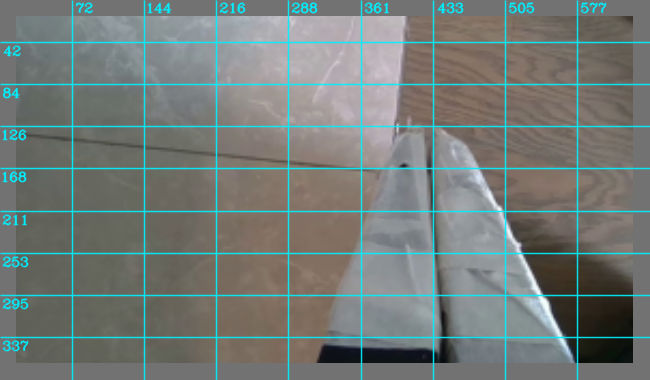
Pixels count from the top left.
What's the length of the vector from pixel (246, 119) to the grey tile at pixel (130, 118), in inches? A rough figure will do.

~6 inches

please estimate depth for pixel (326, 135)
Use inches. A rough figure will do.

~23 inches

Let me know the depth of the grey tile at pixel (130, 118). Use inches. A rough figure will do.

~24 inches

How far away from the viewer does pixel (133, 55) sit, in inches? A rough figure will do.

~24 inches

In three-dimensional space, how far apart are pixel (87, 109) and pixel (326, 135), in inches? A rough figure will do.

~12 inches

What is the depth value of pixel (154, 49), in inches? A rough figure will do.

~24 inches

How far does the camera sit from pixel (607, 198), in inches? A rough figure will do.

~22 inches

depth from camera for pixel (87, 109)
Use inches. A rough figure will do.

~25 inches

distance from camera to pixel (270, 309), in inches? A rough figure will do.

~24 inches

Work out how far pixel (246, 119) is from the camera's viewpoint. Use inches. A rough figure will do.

~24 inches

